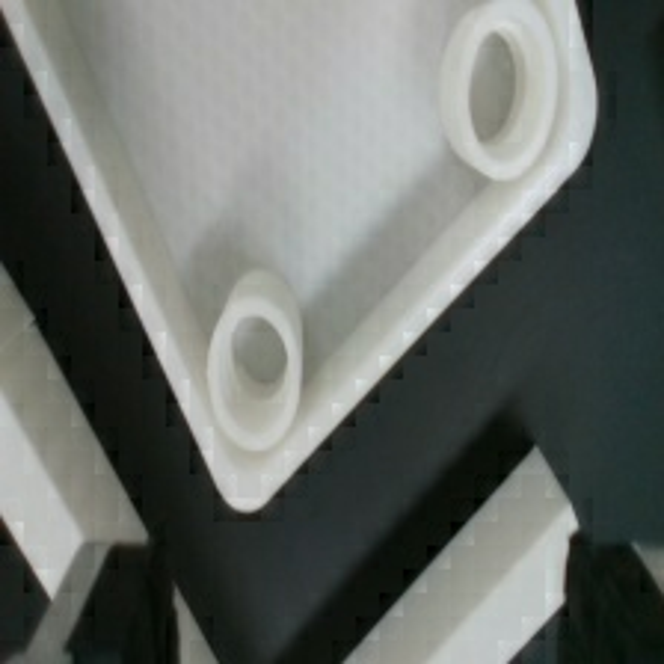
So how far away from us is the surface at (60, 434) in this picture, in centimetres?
Approx. 17.3 centimetres.
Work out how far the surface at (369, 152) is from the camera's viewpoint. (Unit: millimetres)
Approx. 180 millimetres.
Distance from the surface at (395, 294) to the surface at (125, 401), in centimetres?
Approx. 11.2 centimetres.
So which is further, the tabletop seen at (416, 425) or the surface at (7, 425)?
The tabletop seen at (416, 425).
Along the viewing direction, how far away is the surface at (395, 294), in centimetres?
Approx. 18.4 centimetres.
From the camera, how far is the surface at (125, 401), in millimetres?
Approx. 192 millimetres.
